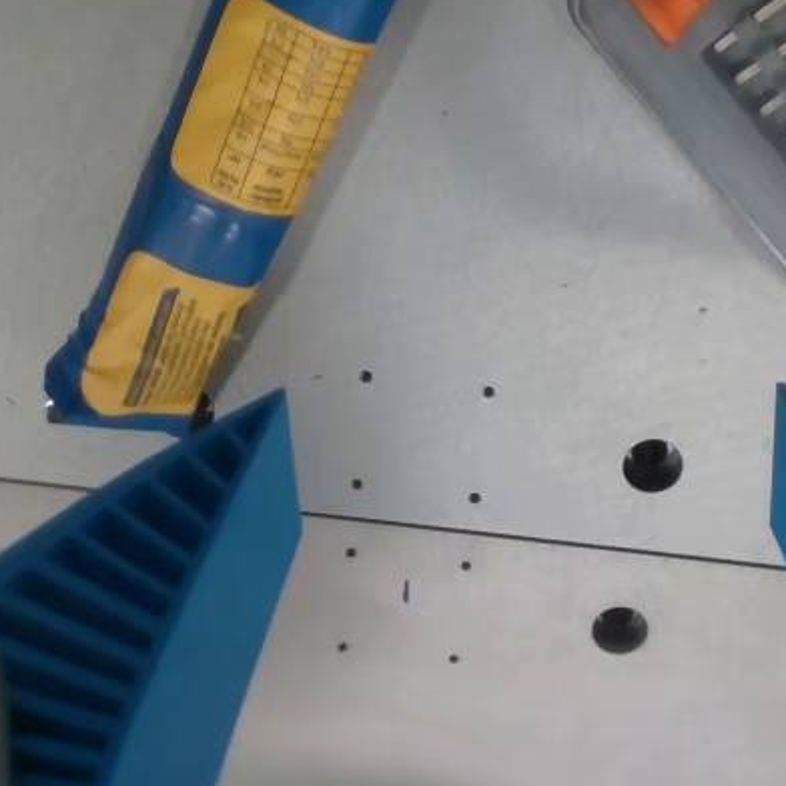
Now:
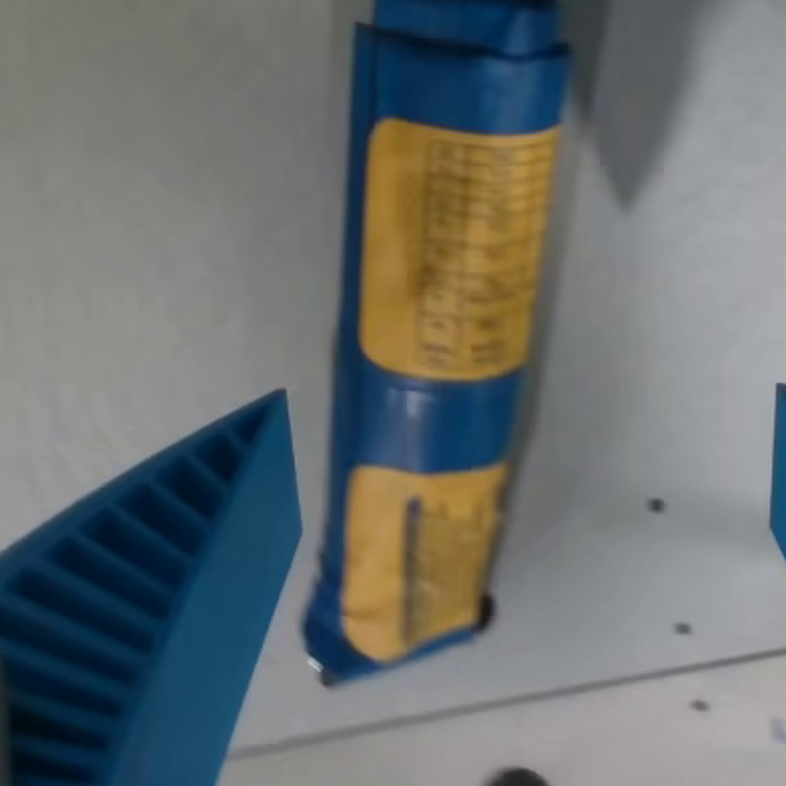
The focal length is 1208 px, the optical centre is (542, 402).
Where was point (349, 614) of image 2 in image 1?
[90, 369]
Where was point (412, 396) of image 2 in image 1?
[198, 207]
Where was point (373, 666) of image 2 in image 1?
[95, 418]
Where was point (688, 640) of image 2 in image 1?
[358, 495]
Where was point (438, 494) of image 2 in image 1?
[193, 293]
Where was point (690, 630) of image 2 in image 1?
[362, 487]
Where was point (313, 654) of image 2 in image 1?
[49, 392]
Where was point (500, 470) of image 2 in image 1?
[248, 292]
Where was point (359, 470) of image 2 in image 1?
[137, 254]
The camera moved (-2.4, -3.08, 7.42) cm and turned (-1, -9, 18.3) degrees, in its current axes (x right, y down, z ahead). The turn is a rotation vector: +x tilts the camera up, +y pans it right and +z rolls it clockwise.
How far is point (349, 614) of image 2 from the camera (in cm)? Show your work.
Match in image 1: (90, 369)
Lens distortion: small
Corrected for the turn = (90, 369) rotated by (1, 9, -18.3) degrees = (302, 458)
Disparity in y = 458 - 614 = -156 px
Pixels from centre = 458 - 402 = 56 px
Depth = (focal length · move down - pixels from centre · move ahead) / disparity = (1208 · (-3.08) - 56 · 7.42) / (-156) = (-3720.64 - 415.52) / (-156) = -4136.16 / (-156) = 26.5 cm
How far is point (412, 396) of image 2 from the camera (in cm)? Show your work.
Match in image 1: (198, 207)
Lens distortion: small
Corrected for the turn = (198, 207) rotated by (1, 9, -18.3) degrees = (347, 278)
Disparity in y = 278 - 396 = -118 px
Pixels from centre = 278 - 402 = -124 px
Depth = (focal length · move down - pixels from centre · move ahead) / disparity = (1208 · (-3.08) - (-124) · 7.42) / (-118) = (-3720.64 - (-920.08)) / (-118) = -2800.56 / (-118) = 23.7 cm
